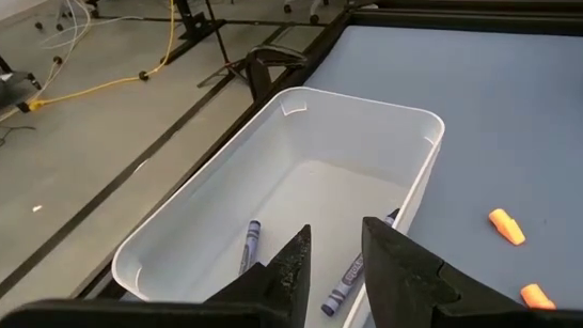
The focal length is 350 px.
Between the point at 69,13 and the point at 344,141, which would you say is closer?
the point at 344,141

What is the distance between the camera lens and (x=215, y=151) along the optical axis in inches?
12.24

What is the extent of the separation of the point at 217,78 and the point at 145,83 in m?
0.524

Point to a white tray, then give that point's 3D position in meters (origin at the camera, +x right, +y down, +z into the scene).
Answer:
(420, 139), at (0.088, -0.017, 0.235)

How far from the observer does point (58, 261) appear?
1.341m

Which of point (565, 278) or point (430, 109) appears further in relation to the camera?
point (430, 109)

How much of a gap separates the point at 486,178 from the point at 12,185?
2.174 metres

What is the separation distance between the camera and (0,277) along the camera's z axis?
1327mm

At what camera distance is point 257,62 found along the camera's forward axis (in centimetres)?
41.8

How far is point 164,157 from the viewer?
5.623 ft

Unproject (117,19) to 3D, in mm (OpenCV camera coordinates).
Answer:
(-1754, -1456, 3532)

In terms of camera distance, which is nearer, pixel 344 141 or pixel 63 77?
pixel 344 141

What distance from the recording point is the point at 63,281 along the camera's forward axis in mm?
1263

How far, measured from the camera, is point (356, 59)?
423mm

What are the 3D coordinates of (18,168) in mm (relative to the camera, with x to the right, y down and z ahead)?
(-1474, 23, 1867)

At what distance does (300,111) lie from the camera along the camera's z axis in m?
0.280

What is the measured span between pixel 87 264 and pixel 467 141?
142.8 centimetres

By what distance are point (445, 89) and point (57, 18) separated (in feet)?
15.212
